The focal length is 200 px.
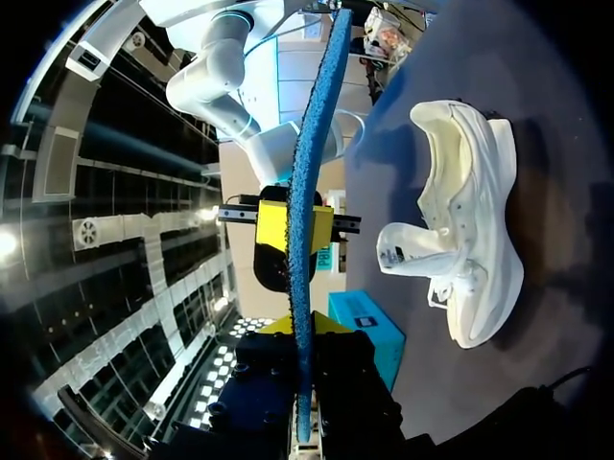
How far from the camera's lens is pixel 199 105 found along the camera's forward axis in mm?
354

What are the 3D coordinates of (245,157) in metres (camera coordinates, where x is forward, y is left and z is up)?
(2.041, 0.662, 0.844)

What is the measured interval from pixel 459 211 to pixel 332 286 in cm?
248.6

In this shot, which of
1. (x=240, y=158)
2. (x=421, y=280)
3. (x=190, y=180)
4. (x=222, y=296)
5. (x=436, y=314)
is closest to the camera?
(x=436, y=314)

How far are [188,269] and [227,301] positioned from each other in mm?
1804

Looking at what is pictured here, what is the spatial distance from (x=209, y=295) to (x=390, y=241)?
23.039 ft

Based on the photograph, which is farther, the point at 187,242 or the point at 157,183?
the point at 187,242

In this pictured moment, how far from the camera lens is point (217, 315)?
5.968m

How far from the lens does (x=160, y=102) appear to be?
326.5 centimetres

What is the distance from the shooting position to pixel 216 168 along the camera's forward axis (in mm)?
5946

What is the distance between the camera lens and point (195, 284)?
5.422 meters

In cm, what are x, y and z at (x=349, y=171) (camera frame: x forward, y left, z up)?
(92.1, -21.0, 30.4)

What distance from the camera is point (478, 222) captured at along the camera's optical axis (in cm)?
13.0

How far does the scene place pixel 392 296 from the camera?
1.596ft

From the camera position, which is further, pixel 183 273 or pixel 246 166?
pixel 183 273

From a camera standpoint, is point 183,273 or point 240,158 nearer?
point 240,158

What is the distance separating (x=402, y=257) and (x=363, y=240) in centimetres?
59.7

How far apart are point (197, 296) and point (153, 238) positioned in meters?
2.404

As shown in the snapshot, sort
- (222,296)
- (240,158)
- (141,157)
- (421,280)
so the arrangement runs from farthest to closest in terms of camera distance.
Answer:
1. (222,296)
2. (141,157)
3. (240,158)
4. (421,280)

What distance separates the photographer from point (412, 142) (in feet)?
1.176

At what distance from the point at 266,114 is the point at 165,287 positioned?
4.812 m

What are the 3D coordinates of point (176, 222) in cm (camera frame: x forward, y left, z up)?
(484.8, 362.5, 33.3)

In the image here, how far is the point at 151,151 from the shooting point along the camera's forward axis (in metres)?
3.435
